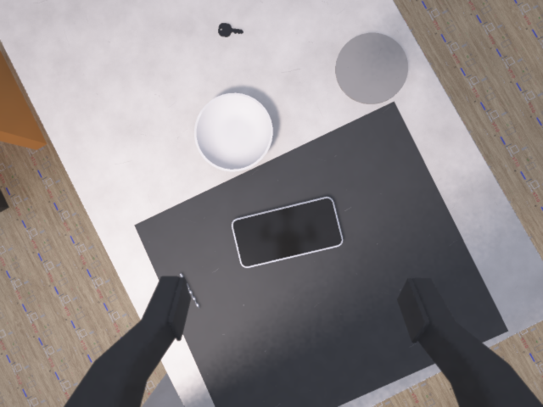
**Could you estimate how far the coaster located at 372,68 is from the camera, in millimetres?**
430 millimetres.

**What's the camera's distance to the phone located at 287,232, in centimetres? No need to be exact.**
The camera is 43 centimetres from the phone located at 287,232.

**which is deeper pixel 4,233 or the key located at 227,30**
My answer is pixel 4,233.

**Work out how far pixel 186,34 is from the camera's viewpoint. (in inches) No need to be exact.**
Roughly 18 inches.

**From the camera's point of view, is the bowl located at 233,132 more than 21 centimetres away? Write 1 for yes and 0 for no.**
1

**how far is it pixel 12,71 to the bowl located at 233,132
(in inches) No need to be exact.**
That's roughly 63 inches.

